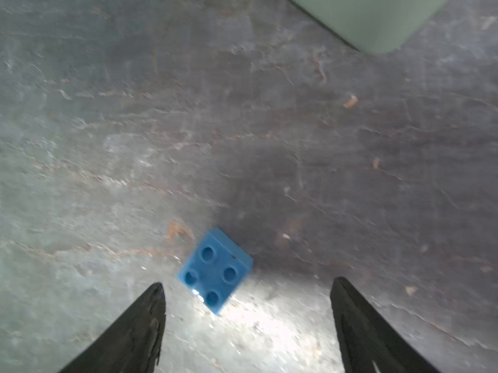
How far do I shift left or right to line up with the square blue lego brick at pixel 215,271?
Left: 1.9 cm
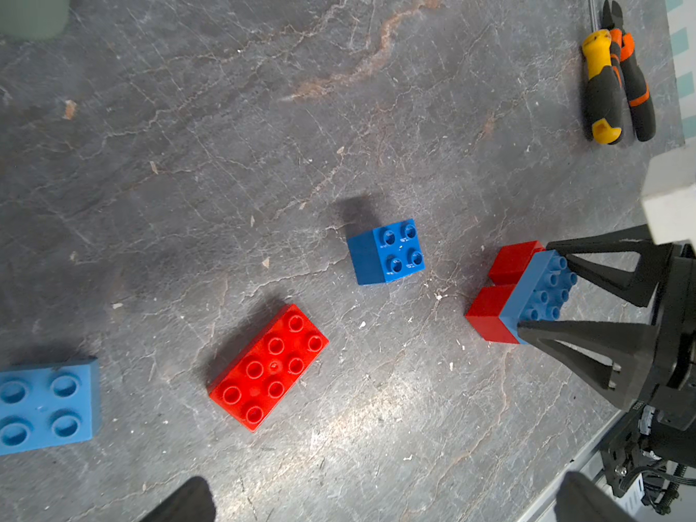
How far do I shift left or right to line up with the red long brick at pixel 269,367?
Left: 6.3 cm
